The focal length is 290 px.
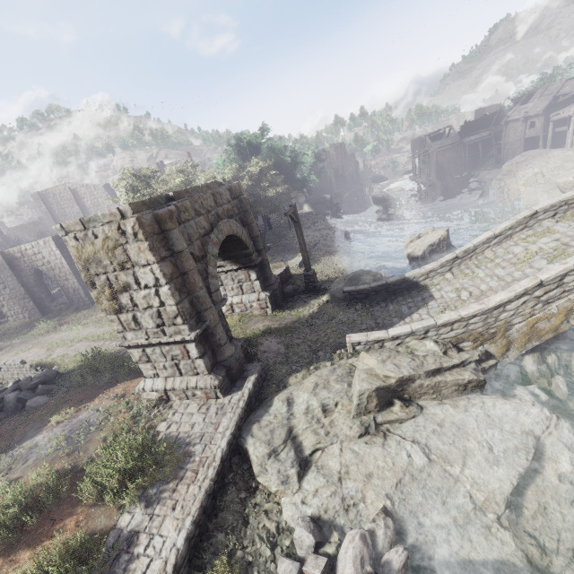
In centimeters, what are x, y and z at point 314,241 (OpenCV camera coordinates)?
(272, -450, 2853)

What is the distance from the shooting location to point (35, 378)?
41.3 ft

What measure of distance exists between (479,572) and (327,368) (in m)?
5.42

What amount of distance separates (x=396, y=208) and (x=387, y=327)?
33.9m

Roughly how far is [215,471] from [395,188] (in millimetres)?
61404

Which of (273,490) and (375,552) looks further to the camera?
(273,490)

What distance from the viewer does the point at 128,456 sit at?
6.78m

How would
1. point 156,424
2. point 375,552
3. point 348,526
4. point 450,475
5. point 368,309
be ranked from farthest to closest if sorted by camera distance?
point 368,309, point 156,424, point 450,475, point 348,526, point 375,552

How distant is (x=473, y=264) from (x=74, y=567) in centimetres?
1418

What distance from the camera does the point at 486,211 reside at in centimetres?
2694

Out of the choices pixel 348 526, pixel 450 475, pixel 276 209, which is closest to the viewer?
pixel 348 526

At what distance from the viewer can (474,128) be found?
62.2 m

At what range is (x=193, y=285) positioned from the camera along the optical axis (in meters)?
8.37

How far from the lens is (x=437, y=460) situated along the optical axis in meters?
6.71

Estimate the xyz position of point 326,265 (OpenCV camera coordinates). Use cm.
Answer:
(298, -164, 2142)

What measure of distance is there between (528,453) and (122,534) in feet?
29.5

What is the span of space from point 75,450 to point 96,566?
3689mm

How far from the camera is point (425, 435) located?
721 cm

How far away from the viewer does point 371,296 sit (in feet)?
42.3

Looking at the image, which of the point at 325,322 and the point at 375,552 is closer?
the point at 375,552

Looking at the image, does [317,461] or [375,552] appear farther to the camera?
[317,461]

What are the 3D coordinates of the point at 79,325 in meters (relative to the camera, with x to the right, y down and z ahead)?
(-14.14, 2.60, 19.55)

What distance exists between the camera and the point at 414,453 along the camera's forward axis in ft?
22.4
